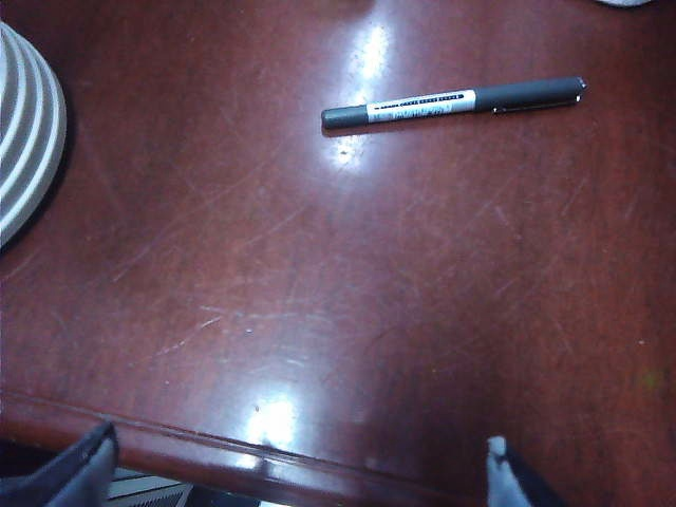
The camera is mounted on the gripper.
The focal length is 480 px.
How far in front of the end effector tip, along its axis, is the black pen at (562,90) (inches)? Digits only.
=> 7.5
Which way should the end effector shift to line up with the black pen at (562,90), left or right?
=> right
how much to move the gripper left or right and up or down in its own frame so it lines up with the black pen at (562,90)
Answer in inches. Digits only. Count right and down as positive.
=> [4.6, -1.3]
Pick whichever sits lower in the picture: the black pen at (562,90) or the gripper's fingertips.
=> the gripper's fingertips
